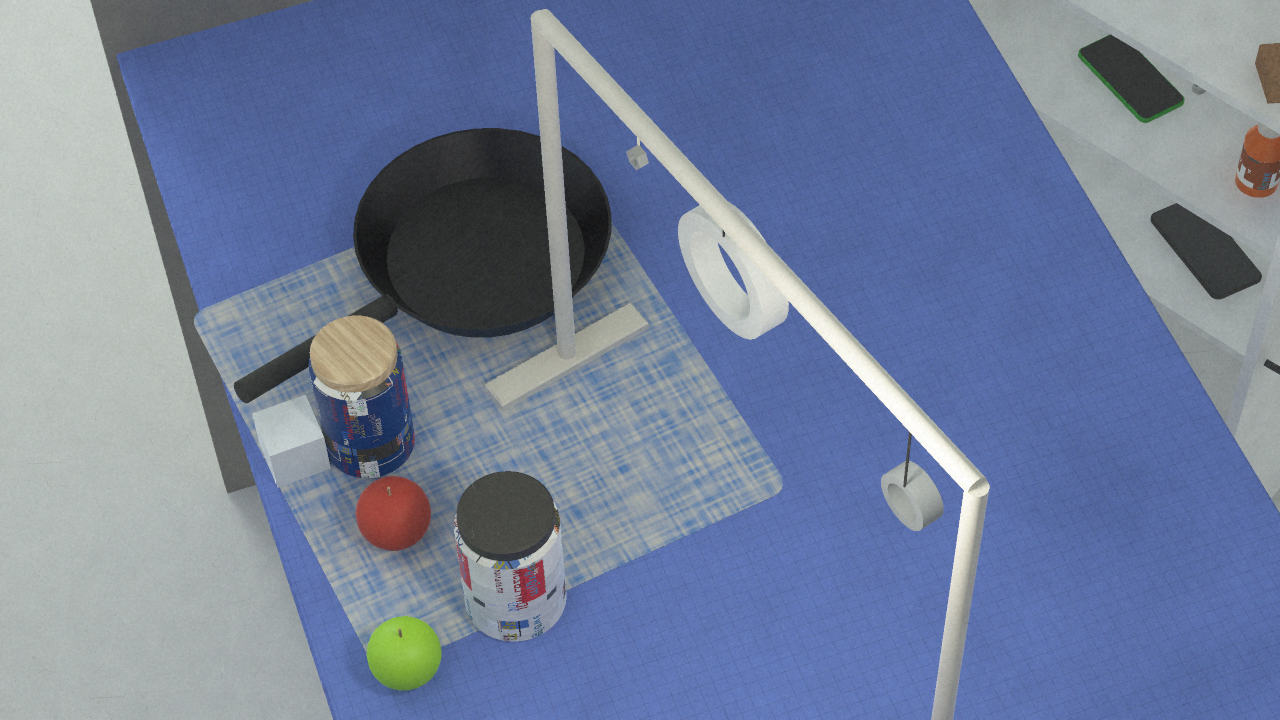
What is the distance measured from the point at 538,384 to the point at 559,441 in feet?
0.195

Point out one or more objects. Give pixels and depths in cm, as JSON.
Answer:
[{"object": "jar", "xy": [361, 396], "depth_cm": 217.9}]

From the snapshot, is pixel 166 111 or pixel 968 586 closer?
pixel 968 586

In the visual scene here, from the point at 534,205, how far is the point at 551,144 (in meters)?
0.360

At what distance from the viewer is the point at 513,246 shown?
2.429 m

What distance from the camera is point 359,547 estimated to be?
2.240 metres

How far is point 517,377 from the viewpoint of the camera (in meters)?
2.329

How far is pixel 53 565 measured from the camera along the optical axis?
3.180m

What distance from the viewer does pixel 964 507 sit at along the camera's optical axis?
1.743m

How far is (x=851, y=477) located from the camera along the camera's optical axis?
7.456 ft

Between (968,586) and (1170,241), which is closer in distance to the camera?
(968,586)

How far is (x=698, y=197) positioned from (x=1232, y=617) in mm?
643

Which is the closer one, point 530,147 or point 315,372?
point 315,372

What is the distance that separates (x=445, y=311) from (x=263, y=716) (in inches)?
33.61

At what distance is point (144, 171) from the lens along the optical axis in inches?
107.77

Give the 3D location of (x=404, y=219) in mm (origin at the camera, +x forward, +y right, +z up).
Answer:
(2451, -223, 133)

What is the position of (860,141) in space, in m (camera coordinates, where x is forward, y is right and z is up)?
(2.502, 0.214, 0.212)

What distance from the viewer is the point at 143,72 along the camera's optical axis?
8.453ft
